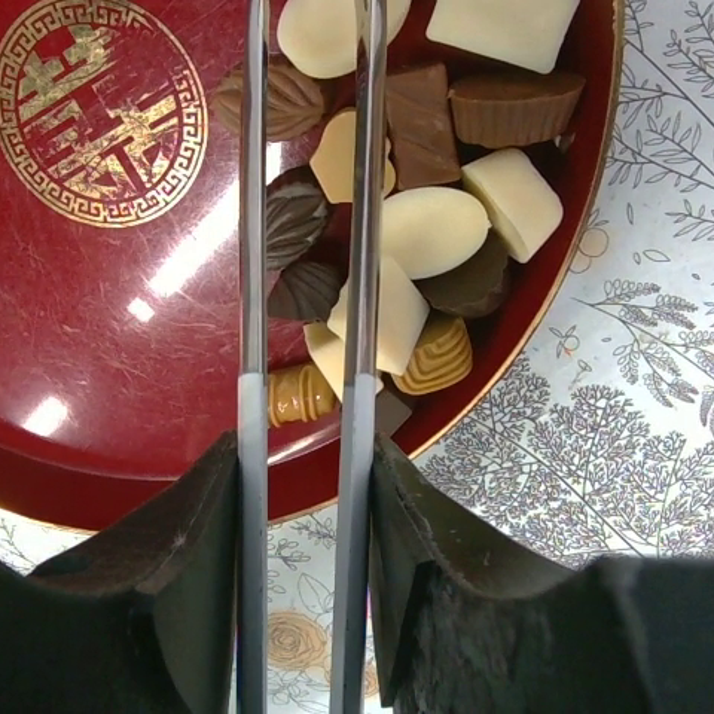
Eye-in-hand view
[request] If you push the gold-brown emblem toward the centre of the photo, on which side of it are you, right or left?
A. left B. right
[reply] A
[request] If this photo were flipped vertically, which side would the gold-brown emblem be on, left or right?
A. right B. left
[reply] B
